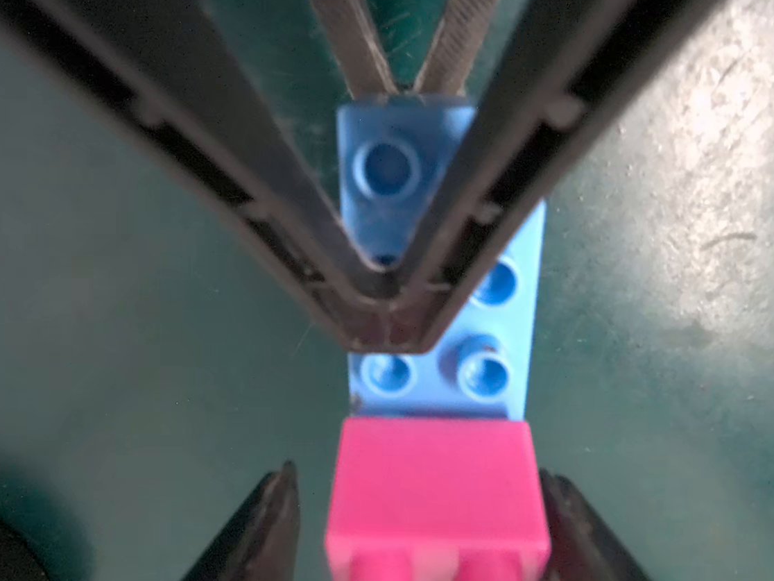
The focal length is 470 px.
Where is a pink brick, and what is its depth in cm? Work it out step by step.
Location: (437, 543)
Opposite edges: (326, 542), (549, 542)
Size in the image = 549 - 326 = 223 px
Actual size ~ 3.1 cm
Distance = focal length * actual size / size in the image = 470 * 3.1 / 223 = 6.5 cm
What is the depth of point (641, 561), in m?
0.19
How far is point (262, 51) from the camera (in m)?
0.14
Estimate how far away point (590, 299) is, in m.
0.16
